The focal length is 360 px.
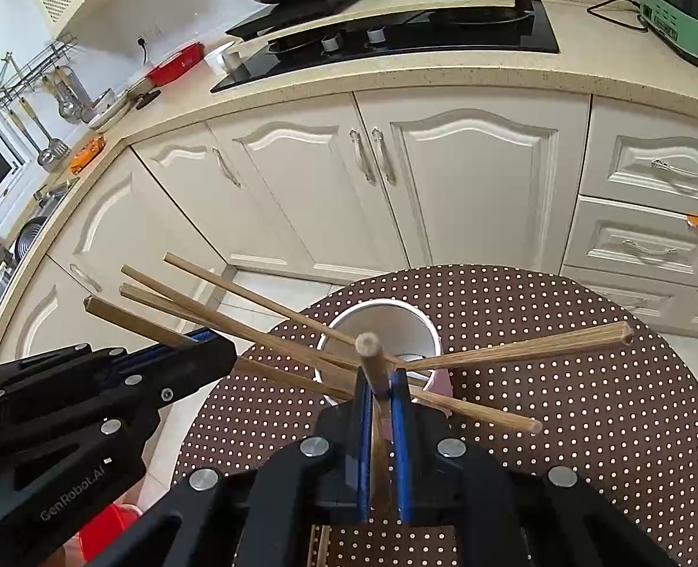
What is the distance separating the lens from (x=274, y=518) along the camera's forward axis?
55 millimetres

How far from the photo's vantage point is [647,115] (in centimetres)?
35.3

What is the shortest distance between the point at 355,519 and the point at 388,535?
228mm

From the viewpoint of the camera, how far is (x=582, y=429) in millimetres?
226

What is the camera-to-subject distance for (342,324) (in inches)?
9.37

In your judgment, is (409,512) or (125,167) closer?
(409,512)

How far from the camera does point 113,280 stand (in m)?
0.950

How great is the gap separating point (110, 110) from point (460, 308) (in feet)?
4.789

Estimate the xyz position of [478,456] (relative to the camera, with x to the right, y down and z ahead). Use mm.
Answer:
(30, 40, 72)

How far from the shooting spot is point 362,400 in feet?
0.319

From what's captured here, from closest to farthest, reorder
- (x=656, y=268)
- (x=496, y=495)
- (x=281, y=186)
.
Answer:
1. (x=496, y=495)
2. (x=656, y=268)
3. (x=281, y=186)

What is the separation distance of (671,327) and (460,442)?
1107mm

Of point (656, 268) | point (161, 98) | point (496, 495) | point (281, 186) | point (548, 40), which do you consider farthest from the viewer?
point (161, 98)

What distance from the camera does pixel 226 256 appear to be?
1.370 metres

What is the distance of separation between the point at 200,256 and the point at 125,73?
1.035 metres

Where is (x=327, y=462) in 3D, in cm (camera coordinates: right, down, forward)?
(-0.6, 4.0, 7.4)

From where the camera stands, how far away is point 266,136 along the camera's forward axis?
727 mm

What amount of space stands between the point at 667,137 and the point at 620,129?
0.089m

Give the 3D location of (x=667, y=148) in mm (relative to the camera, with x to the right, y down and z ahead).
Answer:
(507, -225, 373)

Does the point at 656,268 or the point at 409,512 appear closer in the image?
the point at 409,512

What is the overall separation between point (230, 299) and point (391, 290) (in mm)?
1176

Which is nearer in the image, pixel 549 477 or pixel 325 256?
pixel 549 477

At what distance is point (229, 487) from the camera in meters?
0.067
